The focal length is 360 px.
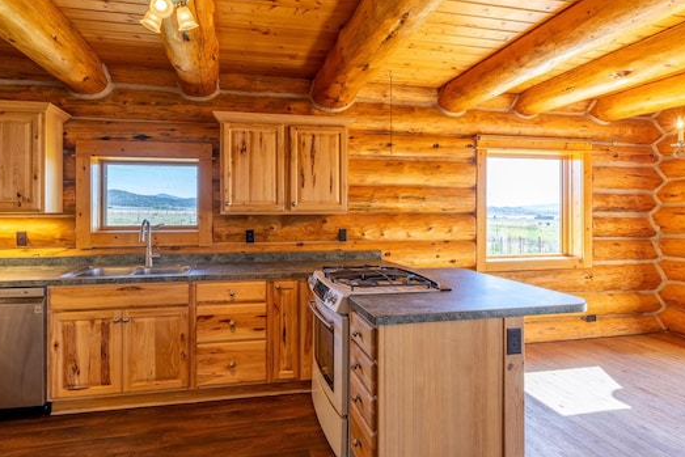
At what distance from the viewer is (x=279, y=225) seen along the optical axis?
328 centimetres

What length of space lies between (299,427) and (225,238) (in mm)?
1636

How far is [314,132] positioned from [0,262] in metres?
2.73

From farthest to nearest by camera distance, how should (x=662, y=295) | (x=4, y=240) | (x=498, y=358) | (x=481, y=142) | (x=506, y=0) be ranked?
(x=662, y=295) > (x=481, y=142) > (x=4, y=240) > (x=506, y=0) > (x=498, y=358)

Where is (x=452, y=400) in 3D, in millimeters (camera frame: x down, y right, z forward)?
(759, 481, 1681)

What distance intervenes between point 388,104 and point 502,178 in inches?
60.5

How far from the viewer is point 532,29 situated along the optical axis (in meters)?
2.62

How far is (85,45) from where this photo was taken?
243cm

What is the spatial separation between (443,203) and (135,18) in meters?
3.03

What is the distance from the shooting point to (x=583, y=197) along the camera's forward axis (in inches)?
163

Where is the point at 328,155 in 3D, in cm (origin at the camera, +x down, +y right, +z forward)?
(-63, -13, 306)

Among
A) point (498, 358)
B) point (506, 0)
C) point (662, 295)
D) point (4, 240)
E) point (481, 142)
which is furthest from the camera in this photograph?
point (662, 295)

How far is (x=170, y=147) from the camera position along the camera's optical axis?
9.94 feet

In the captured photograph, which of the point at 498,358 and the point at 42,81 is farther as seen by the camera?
the point at 42,81

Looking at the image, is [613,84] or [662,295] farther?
[662,295]

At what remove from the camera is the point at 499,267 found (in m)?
3.90

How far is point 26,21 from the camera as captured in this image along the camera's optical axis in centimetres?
178

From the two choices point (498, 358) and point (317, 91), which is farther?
point (317, 91)

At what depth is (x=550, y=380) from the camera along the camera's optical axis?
3150 millimetres

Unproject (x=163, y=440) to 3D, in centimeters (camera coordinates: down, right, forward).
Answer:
(129, -110, 217)

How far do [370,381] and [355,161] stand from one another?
2.25m

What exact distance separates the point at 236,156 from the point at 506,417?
2431 millimetres

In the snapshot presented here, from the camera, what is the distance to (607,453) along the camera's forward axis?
2.24m
